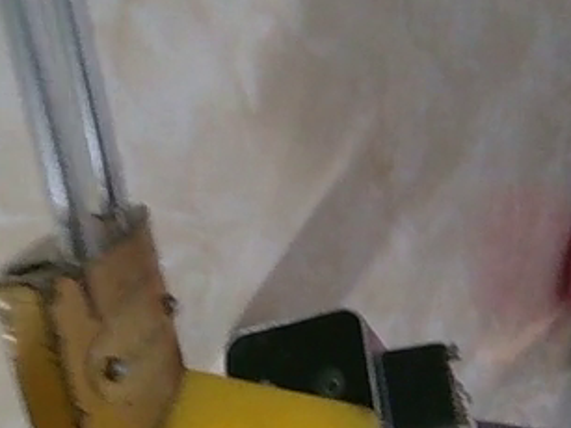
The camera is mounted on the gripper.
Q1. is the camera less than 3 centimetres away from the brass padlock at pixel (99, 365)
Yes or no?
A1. No

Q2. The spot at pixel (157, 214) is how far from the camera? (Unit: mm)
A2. 181 millimetres

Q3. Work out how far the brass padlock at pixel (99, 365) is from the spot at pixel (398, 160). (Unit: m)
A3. 0.208 metres

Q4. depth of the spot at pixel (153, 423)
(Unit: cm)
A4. 9.7 centimetres

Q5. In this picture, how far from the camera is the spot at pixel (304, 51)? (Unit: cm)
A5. 22.0 centimetres

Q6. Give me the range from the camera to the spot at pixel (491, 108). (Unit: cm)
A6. 34.3 centimetres

